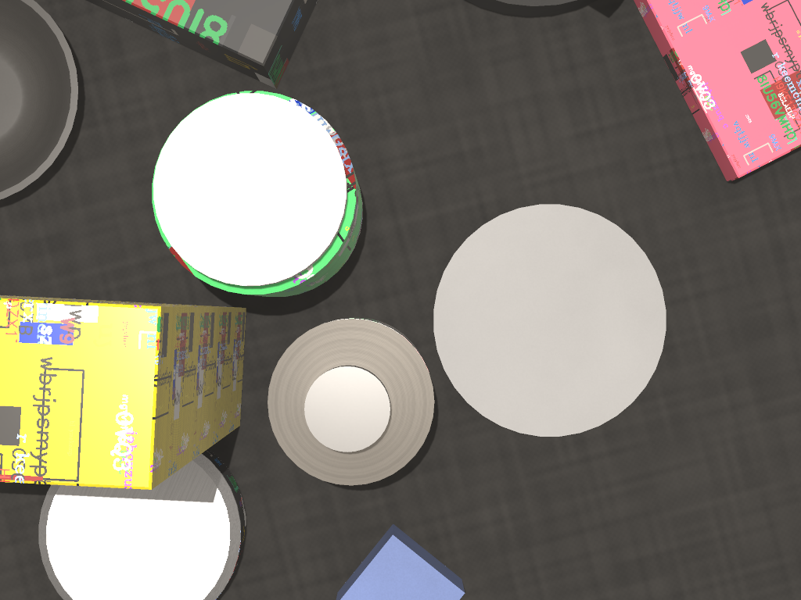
How far off is the coaster at 549,320 from whoever took this picture? [millimeters]
about 781 mm
How far is the bottle at 351,401 away from the jar at 257,195? [millimeters]
about 81 mm
Say the depth of the can at 145,537. [millimeters]
about 749 mm
What distance separates the jar at 257,195 from the camera? [millimeters]
about 638 mm
From the camera, how far is the bottle at 351,401? [millimeters]
about 626 mm
